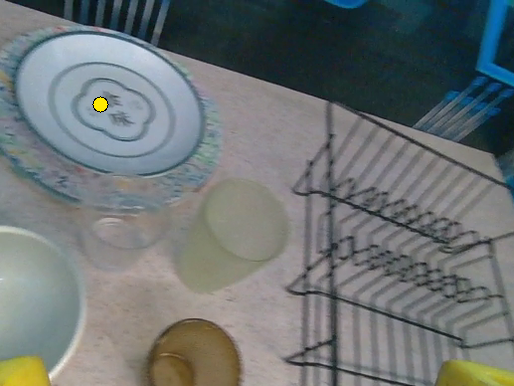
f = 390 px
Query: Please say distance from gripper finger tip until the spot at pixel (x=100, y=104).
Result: About 40.8 cm straight-line.
